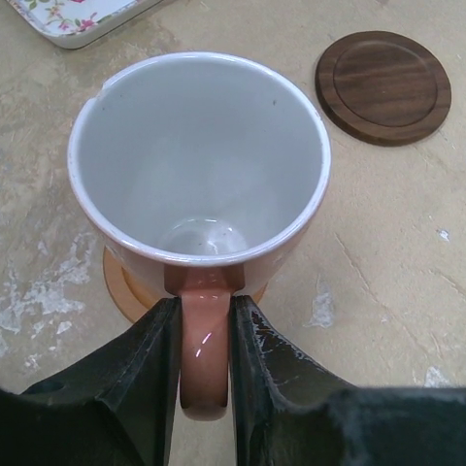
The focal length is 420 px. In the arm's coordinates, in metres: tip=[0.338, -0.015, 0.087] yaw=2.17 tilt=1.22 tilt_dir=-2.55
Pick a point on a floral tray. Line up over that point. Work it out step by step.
Floral tray: pixel (72, 21)
Where the gripper would land: (206, 307)
Offset right in the picture ≈ -0.098 m
Offset up in the picture ≈ 0.211 m
Picture right, in the arm's axes = (cos(yaw), sin(yaw)) = (cos(2.17), sin(2.17)) = (-0.564, 0.826)
Picture up, in the arm's axes = (-sin(yaw), cos(yaw)) = (-0.826, -0.564)
Move = offset right × picture right + offset up × picture up = -0.098 × (-0.564, 0.826) + 0.211 × (-0.826, -0.564) = (-0.119, -0.200) m
Goal = tip + move = (0.338, -0.015) + (-0.119, -0.200) = (0.219, -0.215) m
Length of the move = √((-0.119)² + (-0.200)²) = 0.233 m
Lined up already (within 0.02 m)? 0.233 ≥ 0.02, so no
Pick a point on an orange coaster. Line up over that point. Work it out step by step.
Orange coaster: pixel (135, 298)
Where the gripper would land: (206, 307)
Offset right in the picture ≈ -0.040 m
Offset up in the picture ≈ 0.020 m
Picture right, in the arm's axes = (cos(yaw), sin(yaw)) = (cos(2.17), sin(2.17)) = (-0.564, 0.826)
Picture up, in the arm's axes = (-sin(yaw), cos(yaw)) = (-0.826, -0.564)
Move = offset right × picture right + offset up × picture up = -0.040 × (-0.564, 0.826) + 0.020 × (-0.826, -0.564) = (0.006, -0.044) m
Goal = tip + move = (0.338, -0.015) + (0.006, -0.044) = (0.344, -0.059) m
Length of the move = √(0.006² + (-0.044)²) = 0.044 m
Lined up already (within 0.02 m)? 0.044 ≥ 0.02, so no
